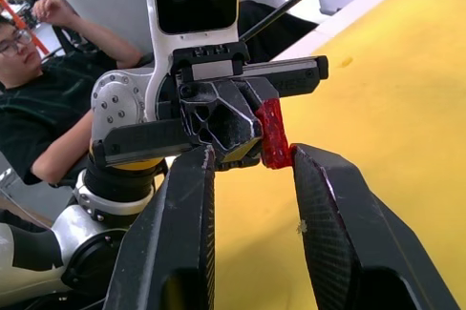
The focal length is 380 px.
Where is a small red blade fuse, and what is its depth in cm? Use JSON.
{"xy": [274, 134], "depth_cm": 10.5}
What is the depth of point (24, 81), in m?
1.055
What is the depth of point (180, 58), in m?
0.181
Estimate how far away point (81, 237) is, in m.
0.304
